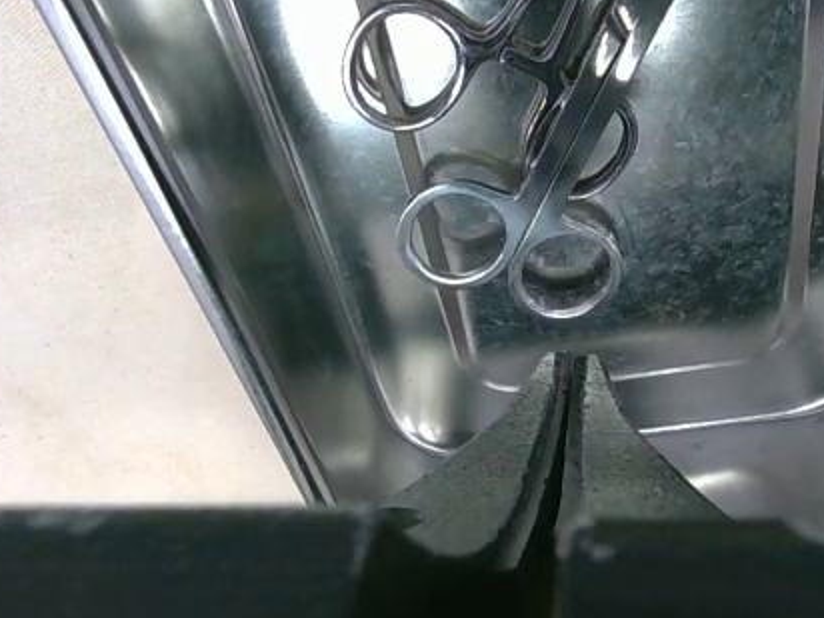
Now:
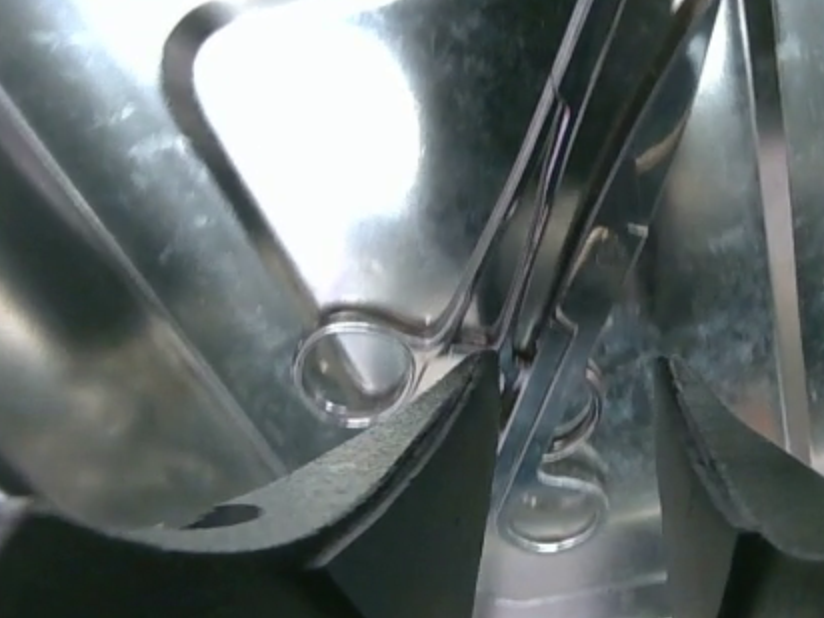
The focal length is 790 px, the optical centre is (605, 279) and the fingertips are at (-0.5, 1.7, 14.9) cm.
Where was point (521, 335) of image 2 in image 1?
[568, 52]
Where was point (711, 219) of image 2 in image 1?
out of view
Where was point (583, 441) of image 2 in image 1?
[606, 185]
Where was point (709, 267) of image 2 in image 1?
out of view
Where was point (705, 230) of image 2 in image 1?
out of view
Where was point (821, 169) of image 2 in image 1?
out of view
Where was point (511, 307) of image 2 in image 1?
[565, 19]
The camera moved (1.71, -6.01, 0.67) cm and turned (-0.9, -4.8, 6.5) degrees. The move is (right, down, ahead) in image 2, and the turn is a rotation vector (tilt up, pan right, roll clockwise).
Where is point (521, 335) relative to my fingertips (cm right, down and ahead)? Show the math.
Same point in image 1: (568, 52)
Lens distortion: small
Corrected for the turn = (568, 52) rotated by (0.9, 4.8, -6.5) degrees = (608, 41)
Disparity in y = 41 - 335 = -294 px
Pixels from centre = 41 - 279 = -238 px
Depth = (focal length * move down - pixels from centre * move ahead) / disparity = (790 * (-6.01) - (-238) * 0.67) / (-294) = (-4747.9 - (-159.46)) / (-294) = -4588.44 / (-294) = 15.6 cm
Right of the camera = (x - centre x) * depth / focal length = (521 - 605) * 15.6 / 790 = -1.7 cm
Down from the camera = (y - centre y) * depth / focal length = (335 - 279) * 15.6 / 790 = 1.1 cm
From the fingertips = (right, down, depth) - fingertips = (-1.7, 1.1, 15.6) - (-0.5, 1.7, 14.9) = (-1.2, -0.6, 0.7) cm
If I closed now, would that point be between the fingertips? maybe
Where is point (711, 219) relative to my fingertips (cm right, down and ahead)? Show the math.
Same point in image 1: out of view, so can't triangulate
Depth ~ 14.3 cm
Right of the camera = (x - centre x) * depth / focal length = (711 - 605) * 14.3 / 790 = 1.9 cm
Down from the camera = (y - centre y) * depth / focal length = (219 - 279) * 14.3 / 790 = -1.1 cm
From the fingertips = (right, down, depth) - fingertips = (1.9, -1.1, 14.3) - (-0.5, 1.7, 14.9) = (2.4, -2.8, -0.6) cm
If I closed now, would that point be between the fingertips? no
